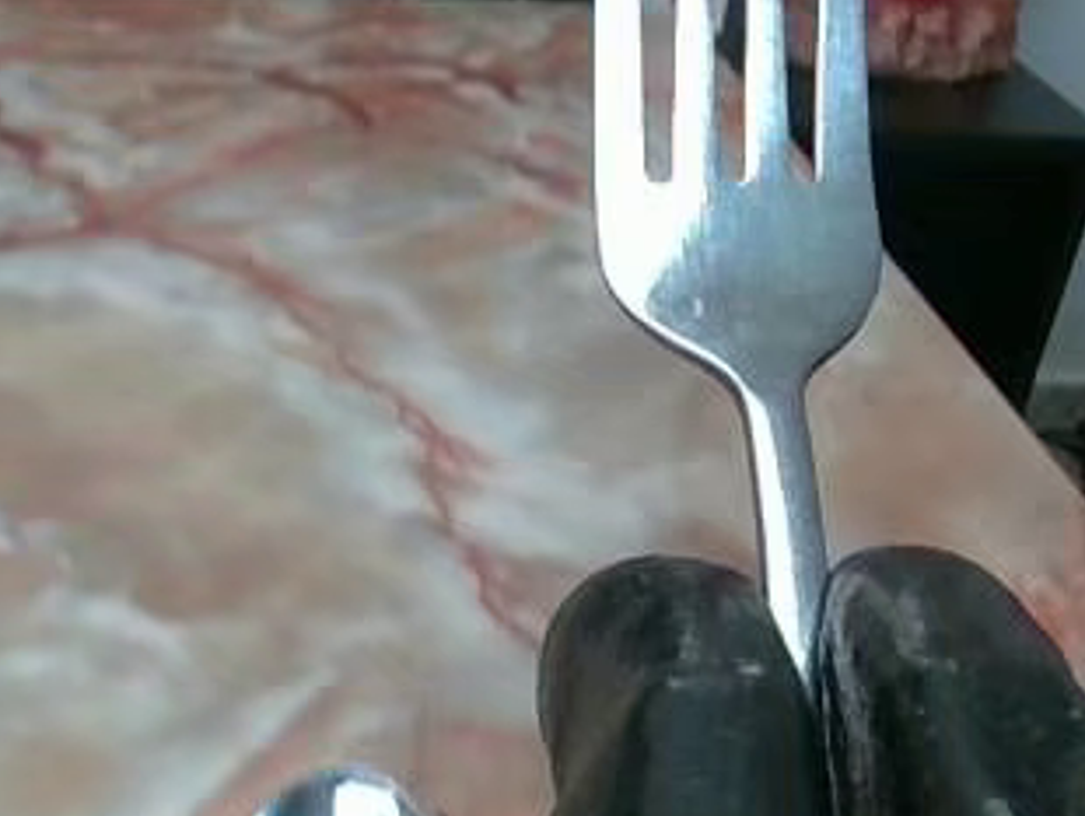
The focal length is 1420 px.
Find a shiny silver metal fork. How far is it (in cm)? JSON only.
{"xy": [747, 264], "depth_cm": 11.8}
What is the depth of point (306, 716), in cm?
32.2
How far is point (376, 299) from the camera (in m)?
0.495
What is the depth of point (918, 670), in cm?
7.8
